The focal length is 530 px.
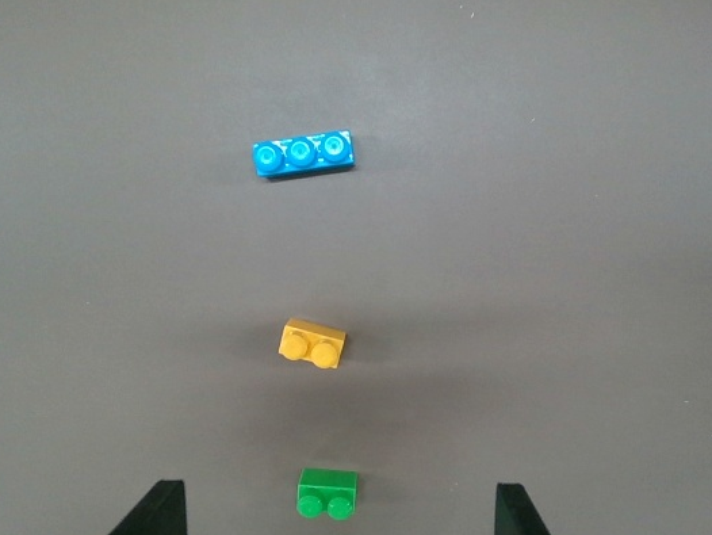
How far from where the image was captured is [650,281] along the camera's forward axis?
554 millimetres

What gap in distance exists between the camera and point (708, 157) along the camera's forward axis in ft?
1.759

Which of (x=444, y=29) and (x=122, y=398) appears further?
(x=122, y=398)

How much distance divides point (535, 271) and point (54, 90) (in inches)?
20.74

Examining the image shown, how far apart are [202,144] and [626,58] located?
1.435 feet

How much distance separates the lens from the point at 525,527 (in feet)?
0.386

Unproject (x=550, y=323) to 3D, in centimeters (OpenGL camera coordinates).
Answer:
(21.2, -6.1, -56.2)

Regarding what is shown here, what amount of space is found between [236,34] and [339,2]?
106 millimetres

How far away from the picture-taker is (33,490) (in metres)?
0.601

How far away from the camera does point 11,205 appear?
22.04 inches

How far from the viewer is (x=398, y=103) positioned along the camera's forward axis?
1.764 feet

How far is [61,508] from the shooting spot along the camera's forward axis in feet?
1.977

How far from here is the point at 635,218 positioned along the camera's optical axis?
0.546 metres

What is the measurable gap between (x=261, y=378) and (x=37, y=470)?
284 millimetres

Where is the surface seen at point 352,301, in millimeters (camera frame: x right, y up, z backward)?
(-3, -37, -564)

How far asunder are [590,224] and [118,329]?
52.0cm

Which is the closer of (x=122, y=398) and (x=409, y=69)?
(x=409, y=69)

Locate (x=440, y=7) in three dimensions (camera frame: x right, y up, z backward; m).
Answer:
(0.084, 0.255, -0.525)

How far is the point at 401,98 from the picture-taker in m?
0.537

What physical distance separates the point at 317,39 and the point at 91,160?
0.261 meters
